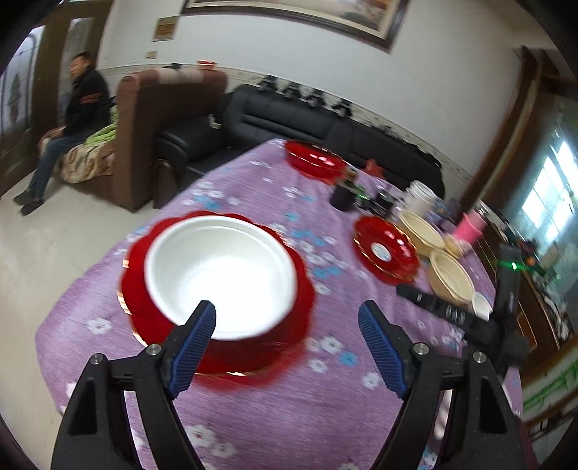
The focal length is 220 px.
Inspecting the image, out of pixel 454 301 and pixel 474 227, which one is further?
pixel 474 227

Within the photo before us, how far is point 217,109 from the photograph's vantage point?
142.3 centimetres

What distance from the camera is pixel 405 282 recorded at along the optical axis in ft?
1.20

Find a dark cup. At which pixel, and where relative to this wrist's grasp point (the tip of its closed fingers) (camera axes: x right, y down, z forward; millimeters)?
(341, 195), offset (121, -141, 346)

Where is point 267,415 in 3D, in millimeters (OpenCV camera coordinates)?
(-18, 158, 159)

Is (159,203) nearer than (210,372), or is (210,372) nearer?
(210,372)

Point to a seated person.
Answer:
[72,119]

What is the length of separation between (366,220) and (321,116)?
126.0cm

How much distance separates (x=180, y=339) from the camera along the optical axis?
0.08m

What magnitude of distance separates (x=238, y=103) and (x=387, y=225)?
147.0 centimetres

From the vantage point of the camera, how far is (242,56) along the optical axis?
1.33 meters

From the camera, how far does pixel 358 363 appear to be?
0.23 m

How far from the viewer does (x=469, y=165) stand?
4.661 feet

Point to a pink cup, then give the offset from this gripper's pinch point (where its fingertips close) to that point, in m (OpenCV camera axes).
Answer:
(470,228), offset (0.573, -0.083, 0.392)

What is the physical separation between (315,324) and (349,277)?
113 mm

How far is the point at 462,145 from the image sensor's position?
53.04 inches

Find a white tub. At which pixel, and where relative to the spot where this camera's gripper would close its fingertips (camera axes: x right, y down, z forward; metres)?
(421, 199), offset (0.387, -0.162, 0.419)

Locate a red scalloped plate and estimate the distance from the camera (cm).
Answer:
[145, 318], 15.5 cm

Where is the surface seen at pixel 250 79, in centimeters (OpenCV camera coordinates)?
(-30.0, -134.4, 144.5)

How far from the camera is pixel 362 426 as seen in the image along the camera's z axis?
0.549ft

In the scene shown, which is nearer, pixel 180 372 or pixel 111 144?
pixel 180 372

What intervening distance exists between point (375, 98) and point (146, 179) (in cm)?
176.9

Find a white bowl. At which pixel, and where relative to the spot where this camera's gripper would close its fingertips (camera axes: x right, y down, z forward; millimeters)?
[220, 275], offset (-79, 3, 125)
